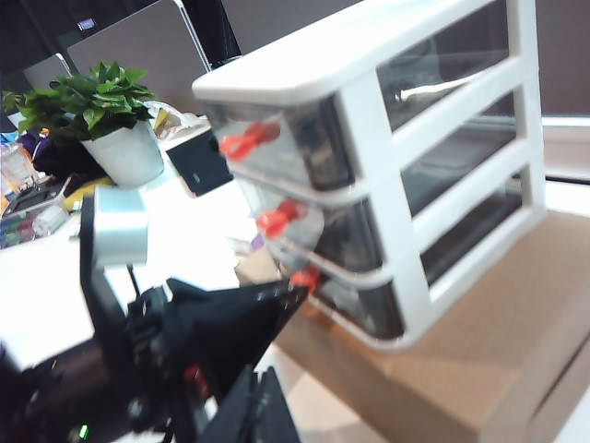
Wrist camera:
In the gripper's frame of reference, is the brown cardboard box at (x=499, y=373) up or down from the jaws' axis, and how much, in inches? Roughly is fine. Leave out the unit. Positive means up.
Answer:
-4
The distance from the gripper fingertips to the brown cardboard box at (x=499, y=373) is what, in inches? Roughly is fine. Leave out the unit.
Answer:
6
